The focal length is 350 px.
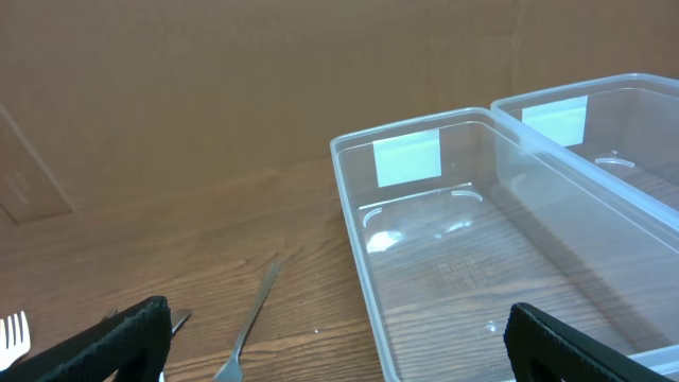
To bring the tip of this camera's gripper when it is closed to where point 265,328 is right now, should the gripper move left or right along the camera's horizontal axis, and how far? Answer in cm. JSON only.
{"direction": "left", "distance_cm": 6.6}

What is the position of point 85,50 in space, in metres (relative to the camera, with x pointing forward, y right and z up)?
(0.490, -0.367, 0.204)

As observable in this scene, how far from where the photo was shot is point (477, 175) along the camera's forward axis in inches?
17.25

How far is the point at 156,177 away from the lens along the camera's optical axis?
599mm

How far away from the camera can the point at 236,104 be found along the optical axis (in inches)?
21.88

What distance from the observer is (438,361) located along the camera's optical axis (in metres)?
0.251

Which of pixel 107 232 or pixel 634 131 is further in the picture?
pixel 107 232

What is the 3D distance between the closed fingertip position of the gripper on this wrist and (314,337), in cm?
21.5

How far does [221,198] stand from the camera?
547 mm

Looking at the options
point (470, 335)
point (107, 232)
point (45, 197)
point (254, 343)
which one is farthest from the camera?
point (45, 197)

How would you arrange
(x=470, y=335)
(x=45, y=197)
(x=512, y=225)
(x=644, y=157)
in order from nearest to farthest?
1. (x=470, y=335)
2. (x=512, y=225)
3. (x=644, y=157)
4. (x=45, y=197)

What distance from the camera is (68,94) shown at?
516 millimetres

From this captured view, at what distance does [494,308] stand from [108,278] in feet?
1.422

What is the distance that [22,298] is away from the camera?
16.36 inches

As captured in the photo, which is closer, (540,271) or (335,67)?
(540,271)

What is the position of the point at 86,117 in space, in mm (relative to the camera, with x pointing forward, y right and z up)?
(535, -398, 117)

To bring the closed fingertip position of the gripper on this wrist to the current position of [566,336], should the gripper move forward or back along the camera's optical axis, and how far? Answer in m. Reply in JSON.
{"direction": "back", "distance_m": 0.023}

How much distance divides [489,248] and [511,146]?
106 millimetres

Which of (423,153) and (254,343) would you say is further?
(423,153)

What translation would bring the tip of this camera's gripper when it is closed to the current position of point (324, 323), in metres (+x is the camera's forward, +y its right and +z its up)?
(0.205, -0.013, -0.081)

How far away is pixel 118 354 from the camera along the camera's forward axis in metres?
0.073

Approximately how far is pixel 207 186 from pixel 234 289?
291 millimetres

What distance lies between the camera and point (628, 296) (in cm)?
25.5

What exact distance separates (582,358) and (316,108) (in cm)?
54.6

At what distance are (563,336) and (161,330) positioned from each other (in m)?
0.097

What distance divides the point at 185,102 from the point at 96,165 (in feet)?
0.633

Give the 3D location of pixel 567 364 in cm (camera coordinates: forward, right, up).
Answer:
(7.1, 4.7, -3.6)
